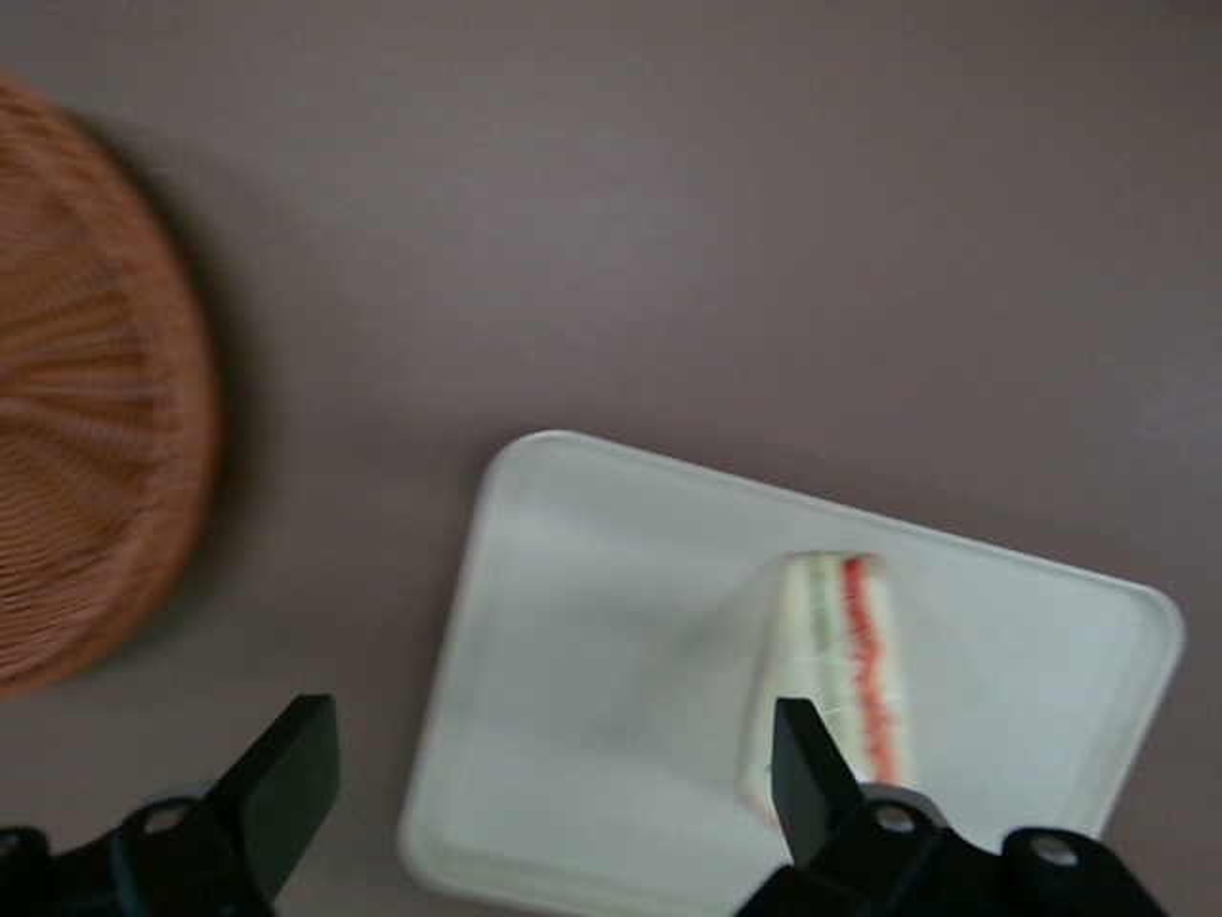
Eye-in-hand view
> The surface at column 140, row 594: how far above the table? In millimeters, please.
54
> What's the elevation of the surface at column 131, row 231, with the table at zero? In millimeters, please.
58
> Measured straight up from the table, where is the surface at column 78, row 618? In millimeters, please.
49
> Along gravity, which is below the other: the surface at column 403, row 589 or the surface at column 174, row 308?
surface at column 403, row 589
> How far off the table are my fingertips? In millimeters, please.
216
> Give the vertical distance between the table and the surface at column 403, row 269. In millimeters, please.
0
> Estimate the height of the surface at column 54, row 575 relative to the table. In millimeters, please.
18
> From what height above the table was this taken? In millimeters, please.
367
